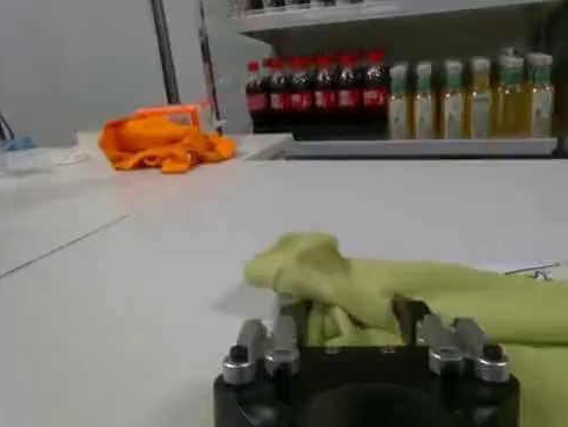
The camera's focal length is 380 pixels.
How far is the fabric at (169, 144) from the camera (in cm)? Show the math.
Real size ≈ 24.0 cm
Edges: (100, 140), (234, 148)
Size in the image = √((234 − 100)² + (148 − 140)²) = 134 px
Depth = focal length × real size / size in the image = 380 × 24.0 / 134 = 68.1 cm
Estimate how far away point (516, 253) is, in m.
0.291
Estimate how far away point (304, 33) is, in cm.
135.5
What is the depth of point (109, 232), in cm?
37.8
